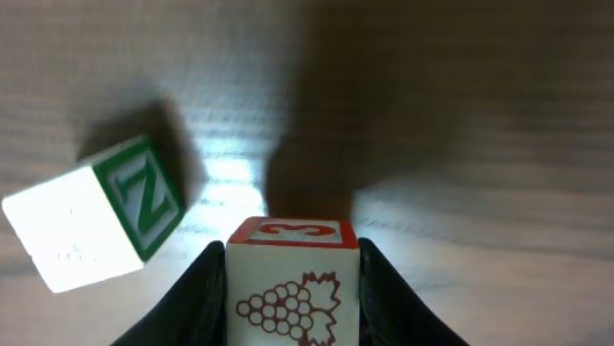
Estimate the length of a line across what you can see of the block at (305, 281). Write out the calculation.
Real span: about 2.9 cm
Endpoints: (227, 281), (358, 281)
Apparent span = 358 - 227 = 131 px
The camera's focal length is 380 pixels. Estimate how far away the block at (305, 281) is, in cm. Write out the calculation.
Depth = focal length * real span / apparent span = 380 * 2.9 / 131 = 8.4 cm
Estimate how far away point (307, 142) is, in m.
0.112
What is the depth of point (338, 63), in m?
0.104
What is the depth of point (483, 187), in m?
0.108
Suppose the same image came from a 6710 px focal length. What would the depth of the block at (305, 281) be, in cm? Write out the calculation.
Depth = focal length * real span / apparent span = 6710 * 2.9 / 131 = 148.5 cm
